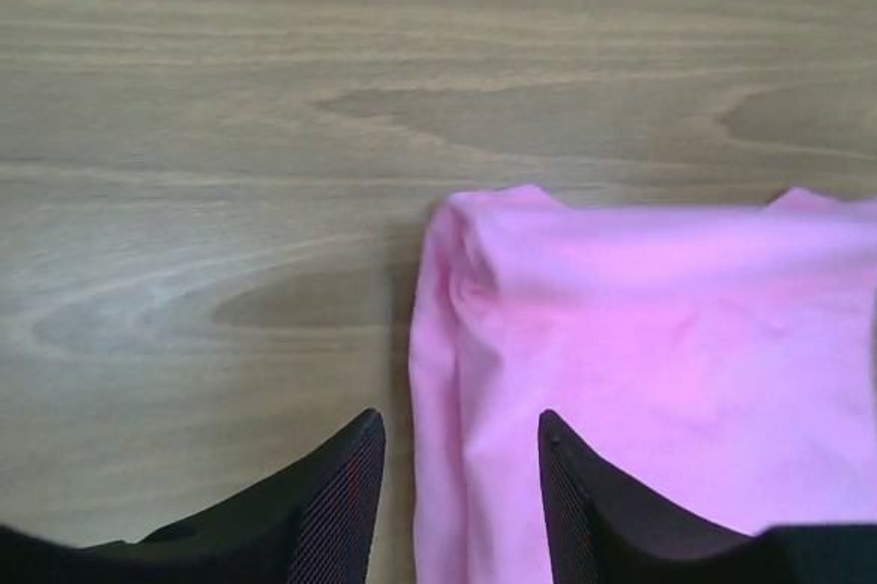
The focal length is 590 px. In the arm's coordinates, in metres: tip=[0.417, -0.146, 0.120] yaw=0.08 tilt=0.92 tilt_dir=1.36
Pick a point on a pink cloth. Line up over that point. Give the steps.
Pink cloth: at (696, 339)
Where the gripper would land: (386, 394)
Error right in the image ≈ 0.136 m
Error up in the image ≈ 0.022 m
Image right, in the arm's axes = (cos(yaw), sin(yaw)) = (cos(0.08), sin(0.08)) = (0.997, 0.080)
Image up, in the arm's axes = (-sin(yaw), cos(yaw)) = (-0.080, 0.997)
Move = error right × image right + error up × image up = 0.136 × (0.997, 0.080) + 0.022 × (-0.080, 0.997) = (0.134, 0.033) m
New position = tip + move = (0.417, -0.146) + (0.134, 0.033) = (0.551, -0.113) m
Distance to move = √(0.134² + 0.033²) = 0.138 m
Lined up before the move (within 0.02 m)? 0.138 ≥ 0.02, so no
